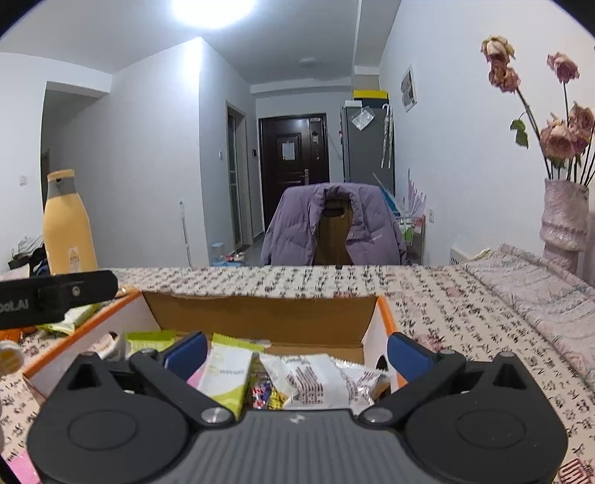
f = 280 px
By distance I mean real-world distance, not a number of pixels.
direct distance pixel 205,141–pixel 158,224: 40 inches
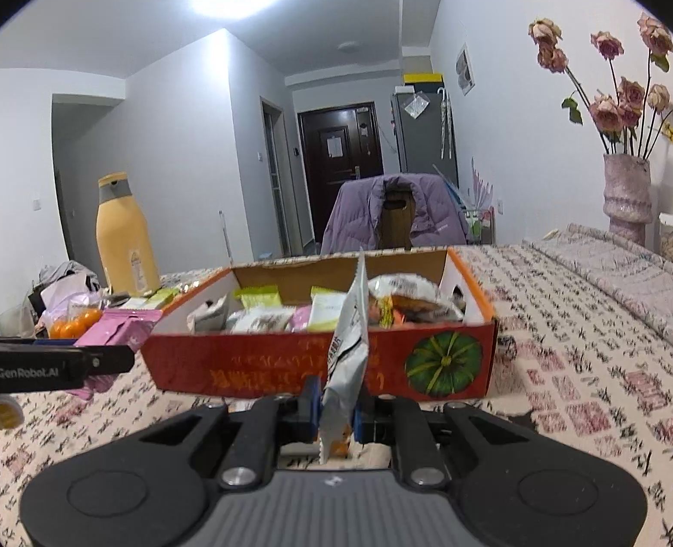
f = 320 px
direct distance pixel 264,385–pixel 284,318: 3 inches
